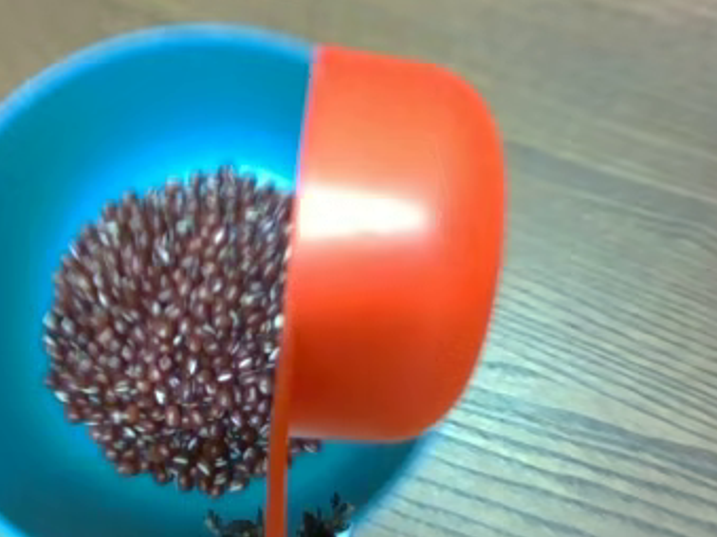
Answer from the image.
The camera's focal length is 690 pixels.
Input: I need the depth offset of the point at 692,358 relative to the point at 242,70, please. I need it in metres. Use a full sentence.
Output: The extra depth of the point at 692,358 over the point at 242,70 is 0.075 m.
